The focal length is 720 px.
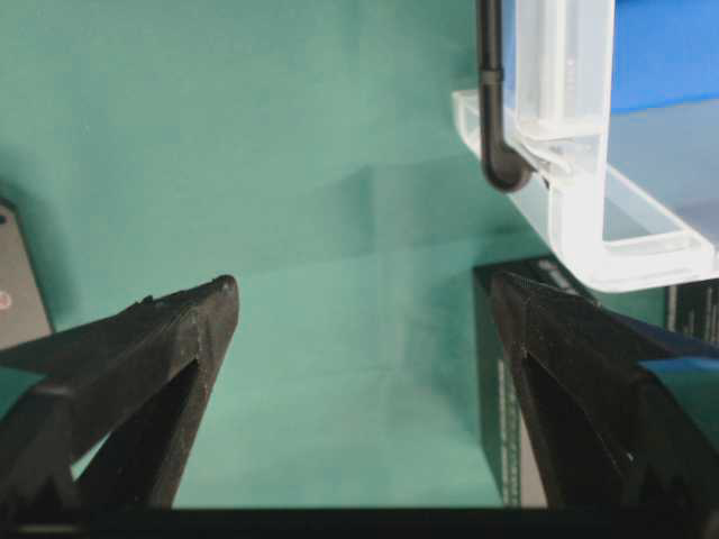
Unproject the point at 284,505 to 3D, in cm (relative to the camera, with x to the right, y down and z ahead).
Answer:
(-4.3, 16.6, 48.9)

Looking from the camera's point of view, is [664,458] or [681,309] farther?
[681,309]

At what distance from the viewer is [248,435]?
1.502 ft

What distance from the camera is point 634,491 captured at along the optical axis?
93 millimetres

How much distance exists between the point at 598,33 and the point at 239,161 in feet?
0.703

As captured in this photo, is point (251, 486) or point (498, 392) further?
point (251, 486)

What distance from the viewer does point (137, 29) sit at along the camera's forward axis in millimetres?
343

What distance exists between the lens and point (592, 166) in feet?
0.751

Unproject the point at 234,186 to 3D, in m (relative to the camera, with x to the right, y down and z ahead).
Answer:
(-0.061, -0.041, 0.384)

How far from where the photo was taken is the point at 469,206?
1.338 feet

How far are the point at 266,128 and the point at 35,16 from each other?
0.396ft

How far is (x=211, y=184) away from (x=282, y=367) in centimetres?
12.5

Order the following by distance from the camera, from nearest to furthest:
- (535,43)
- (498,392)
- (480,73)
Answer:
(535,43) < (480,73) < (498,392)

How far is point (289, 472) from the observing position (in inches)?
18.74

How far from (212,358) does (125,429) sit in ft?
0.081

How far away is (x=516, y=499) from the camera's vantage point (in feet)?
1.318

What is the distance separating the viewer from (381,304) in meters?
0.428
